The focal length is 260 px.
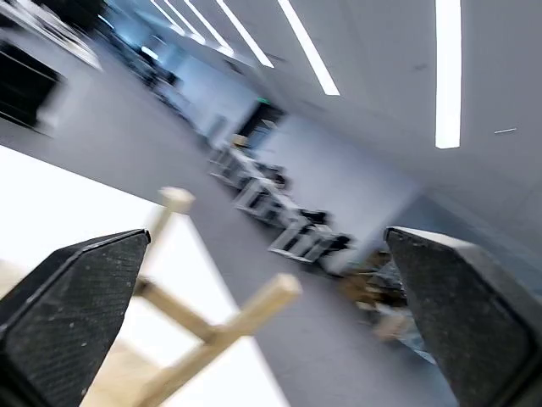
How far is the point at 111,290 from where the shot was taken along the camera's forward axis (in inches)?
3.09

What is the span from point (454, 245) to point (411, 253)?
18 millimetres

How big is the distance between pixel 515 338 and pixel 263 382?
54.7cm

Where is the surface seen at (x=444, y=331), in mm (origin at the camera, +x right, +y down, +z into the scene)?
(46, 29, 66)

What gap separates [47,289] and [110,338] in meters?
0.031

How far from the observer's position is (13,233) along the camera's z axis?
396mm

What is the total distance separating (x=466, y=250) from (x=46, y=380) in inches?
3.87

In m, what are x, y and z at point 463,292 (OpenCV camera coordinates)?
(0.046, 0.017, 0.060)

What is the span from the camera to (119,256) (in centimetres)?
8.2

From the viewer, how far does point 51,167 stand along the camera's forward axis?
0.600 m

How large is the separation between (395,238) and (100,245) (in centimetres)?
9.6

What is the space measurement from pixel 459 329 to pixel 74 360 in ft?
0.302

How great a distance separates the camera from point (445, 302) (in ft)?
0.218

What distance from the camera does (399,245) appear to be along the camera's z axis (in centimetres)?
9.1

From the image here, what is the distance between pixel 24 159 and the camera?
559 millimetres

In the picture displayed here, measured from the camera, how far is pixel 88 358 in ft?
0.218

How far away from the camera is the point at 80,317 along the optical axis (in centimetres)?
6.5

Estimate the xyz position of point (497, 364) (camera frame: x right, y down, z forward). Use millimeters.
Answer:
(45, 28, 49)
